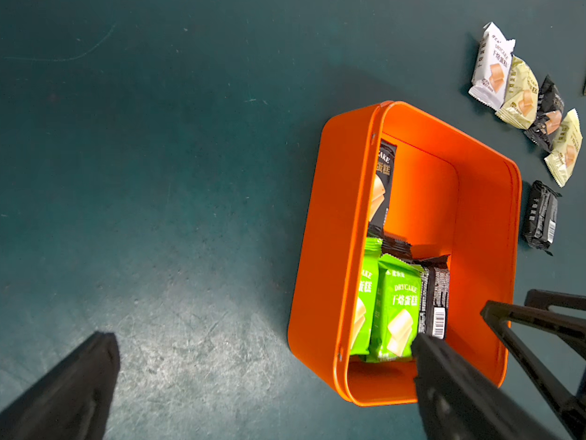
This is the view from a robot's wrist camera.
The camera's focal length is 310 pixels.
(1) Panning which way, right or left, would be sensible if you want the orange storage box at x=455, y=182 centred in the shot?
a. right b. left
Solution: a
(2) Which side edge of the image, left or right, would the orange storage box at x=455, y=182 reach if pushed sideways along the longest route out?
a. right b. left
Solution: b
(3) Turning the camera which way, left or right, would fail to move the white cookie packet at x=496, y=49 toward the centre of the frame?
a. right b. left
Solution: b
